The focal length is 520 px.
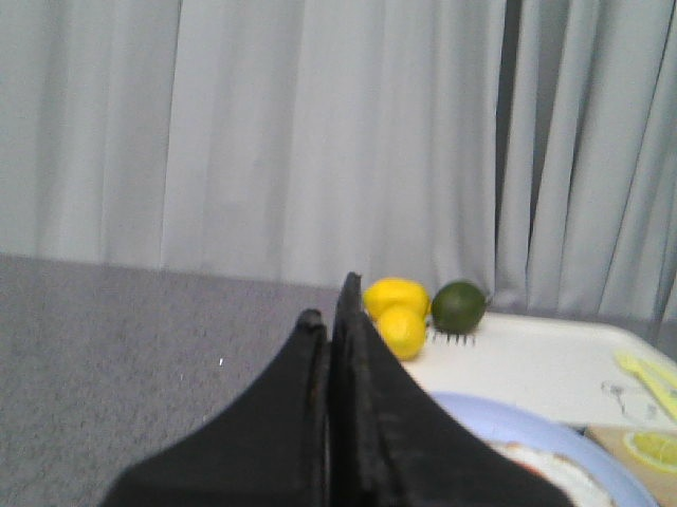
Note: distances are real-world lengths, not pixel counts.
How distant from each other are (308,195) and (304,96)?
147 mm

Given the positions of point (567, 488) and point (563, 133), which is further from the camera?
point (563, 133)

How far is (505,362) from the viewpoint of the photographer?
632mm

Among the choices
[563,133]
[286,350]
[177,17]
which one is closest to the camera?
[286,350]

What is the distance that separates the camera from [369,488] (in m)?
0.063

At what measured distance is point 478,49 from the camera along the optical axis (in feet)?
2.443

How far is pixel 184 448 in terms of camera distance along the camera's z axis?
6.3 cm

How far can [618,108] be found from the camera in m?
0.772

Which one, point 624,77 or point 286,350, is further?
point 624,77

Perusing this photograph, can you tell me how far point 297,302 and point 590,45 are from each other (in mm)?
561

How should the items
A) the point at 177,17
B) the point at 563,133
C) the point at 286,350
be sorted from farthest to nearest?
the point at 563,133 → the point at 177,17 → the point at 286,350

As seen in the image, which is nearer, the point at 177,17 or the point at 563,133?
the point at 177,17

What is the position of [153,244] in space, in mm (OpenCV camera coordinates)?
(-280, 22, 785)

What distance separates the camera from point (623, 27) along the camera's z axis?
749 millimetres

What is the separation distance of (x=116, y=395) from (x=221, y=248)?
13.74 inches

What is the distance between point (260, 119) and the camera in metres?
0.761

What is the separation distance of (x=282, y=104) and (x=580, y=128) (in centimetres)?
45.0

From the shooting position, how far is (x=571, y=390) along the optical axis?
1.918 feet

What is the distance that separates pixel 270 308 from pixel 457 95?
0.407 metres

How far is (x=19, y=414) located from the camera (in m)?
0.425

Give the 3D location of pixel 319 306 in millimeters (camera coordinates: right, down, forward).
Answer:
(-27, 108, 727)

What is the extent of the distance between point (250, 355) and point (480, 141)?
452 mm

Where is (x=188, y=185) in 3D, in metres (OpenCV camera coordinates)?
(-0.222, -0.066, 0.766)
